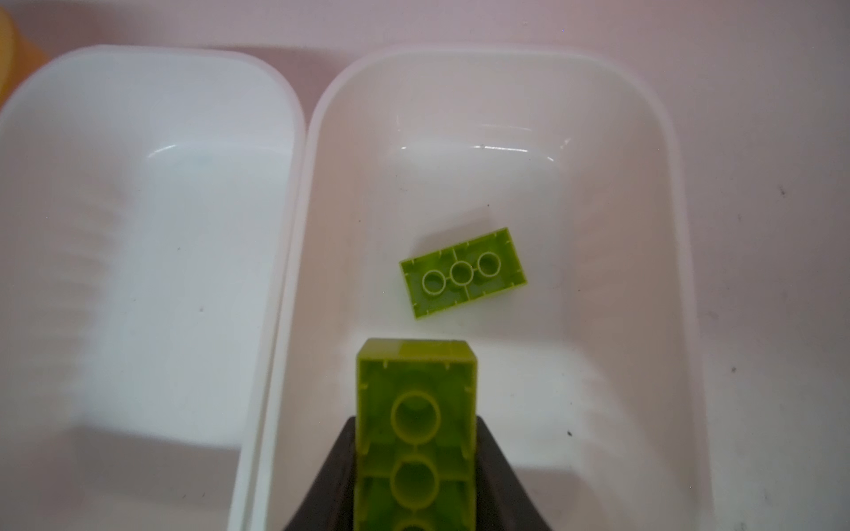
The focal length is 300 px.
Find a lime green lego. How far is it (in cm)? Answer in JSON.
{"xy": [414, 487], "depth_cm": 7.6}
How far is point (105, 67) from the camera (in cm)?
15.8
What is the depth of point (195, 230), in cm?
19.6
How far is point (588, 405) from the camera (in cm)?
16.6
